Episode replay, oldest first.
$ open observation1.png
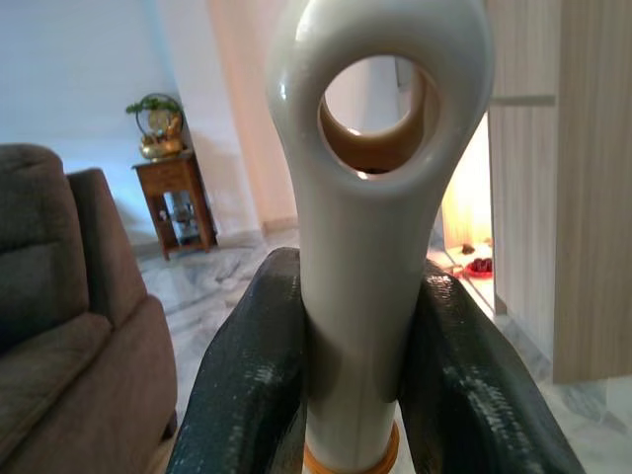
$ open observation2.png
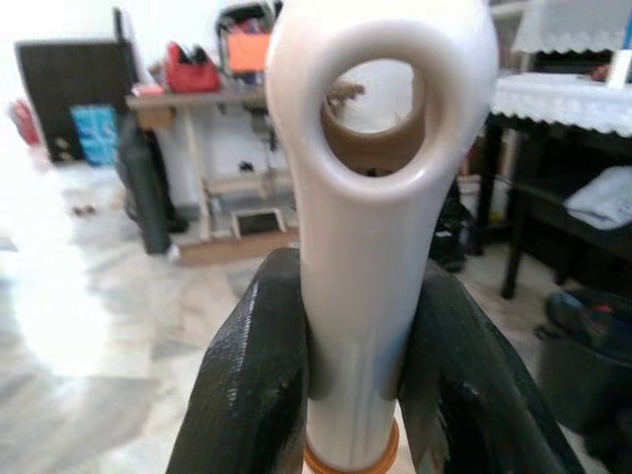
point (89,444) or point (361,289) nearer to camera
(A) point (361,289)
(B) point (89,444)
A
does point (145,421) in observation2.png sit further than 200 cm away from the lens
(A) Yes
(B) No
B
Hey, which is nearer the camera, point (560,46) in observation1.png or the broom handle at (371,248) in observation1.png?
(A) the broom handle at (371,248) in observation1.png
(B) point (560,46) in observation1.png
A
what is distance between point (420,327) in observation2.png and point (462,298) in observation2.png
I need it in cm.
1.0 cm.
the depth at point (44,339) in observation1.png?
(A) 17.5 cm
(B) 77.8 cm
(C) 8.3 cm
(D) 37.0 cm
B
